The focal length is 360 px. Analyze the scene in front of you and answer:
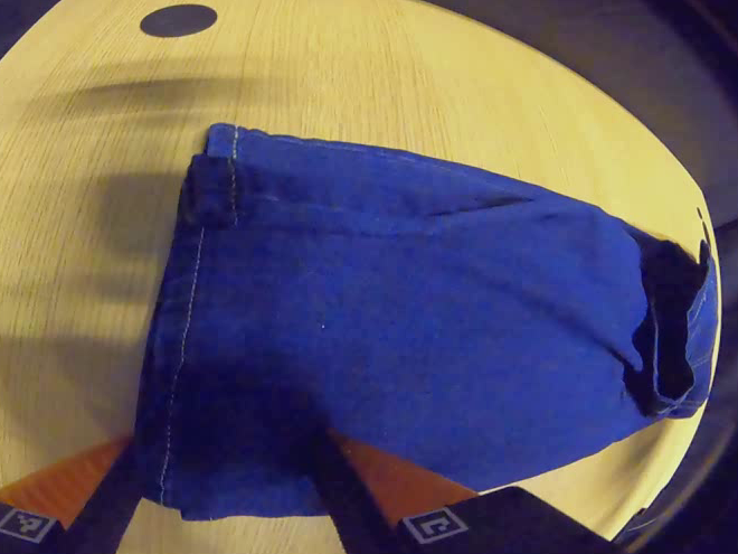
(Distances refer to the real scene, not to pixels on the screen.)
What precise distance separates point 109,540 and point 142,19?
331mm

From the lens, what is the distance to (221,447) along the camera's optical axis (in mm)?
121

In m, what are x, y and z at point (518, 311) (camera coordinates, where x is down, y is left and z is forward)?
(0.020, -0.083, 0.183)

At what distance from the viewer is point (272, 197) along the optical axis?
0.502 ft

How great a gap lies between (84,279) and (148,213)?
0.153ft

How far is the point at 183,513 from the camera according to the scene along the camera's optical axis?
0.109 meters

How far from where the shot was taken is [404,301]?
0.529 ft

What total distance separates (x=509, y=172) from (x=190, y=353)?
0.711 ft

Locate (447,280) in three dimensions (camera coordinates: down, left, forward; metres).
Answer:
(0.002, -0.039, 0.172)

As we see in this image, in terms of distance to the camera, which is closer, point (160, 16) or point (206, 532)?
point (206, 532)

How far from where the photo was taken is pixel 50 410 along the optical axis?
0.103 m

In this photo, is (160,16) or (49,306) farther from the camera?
(160,16)

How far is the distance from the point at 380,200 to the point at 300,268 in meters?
0.054

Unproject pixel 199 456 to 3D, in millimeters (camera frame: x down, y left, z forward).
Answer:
(84, 62, 117)

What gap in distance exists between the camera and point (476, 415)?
162 mm

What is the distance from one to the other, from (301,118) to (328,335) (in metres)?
0.128

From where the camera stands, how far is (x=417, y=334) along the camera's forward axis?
0.524 feet

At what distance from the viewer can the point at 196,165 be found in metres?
0.143

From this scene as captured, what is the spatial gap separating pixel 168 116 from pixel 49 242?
0.098m

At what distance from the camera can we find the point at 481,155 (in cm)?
20.8
